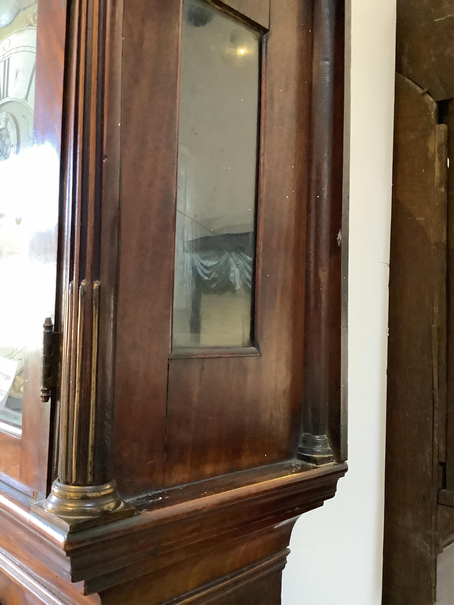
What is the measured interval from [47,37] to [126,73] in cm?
10

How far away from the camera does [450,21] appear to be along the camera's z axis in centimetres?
97

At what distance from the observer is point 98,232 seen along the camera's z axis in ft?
1.48

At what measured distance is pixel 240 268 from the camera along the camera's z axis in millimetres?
606

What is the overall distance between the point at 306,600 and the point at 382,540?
0.22 metres

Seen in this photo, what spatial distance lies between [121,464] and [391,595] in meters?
0.78

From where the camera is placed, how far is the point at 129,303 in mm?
481

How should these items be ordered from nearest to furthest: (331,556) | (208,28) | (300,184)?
(208,28) < (300,184) < (331,556)

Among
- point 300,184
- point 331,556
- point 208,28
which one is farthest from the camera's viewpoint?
point 331,556

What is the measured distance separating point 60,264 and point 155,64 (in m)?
0.23

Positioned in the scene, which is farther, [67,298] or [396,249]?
[396,249]

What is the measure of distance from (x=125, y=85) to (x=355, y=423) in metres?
0.73

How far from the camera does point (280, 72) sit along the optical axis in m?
0.65

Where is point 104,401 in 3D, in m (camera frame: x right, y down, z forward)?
(-0.12, 0.09, 0.46)

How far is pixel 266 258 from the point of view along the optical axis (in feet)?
2.06

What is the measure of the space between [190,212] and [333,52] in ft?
1.18

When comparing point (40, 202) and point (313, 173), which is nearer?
point (40, 202)

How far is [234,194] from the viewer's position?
602 millimetres

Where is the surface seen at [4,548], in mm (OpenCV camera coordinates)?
(-260, 288, 565)

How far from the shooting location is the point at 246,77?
24.2 inches

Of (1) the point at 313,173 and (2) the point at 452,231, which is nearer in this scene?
(1) the point at 313,173

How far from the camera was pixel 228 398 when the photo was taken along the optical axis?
0.57 m

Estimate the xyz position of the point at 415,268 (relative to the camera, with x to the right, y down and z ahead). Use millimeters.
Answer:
(386, -69, 988)
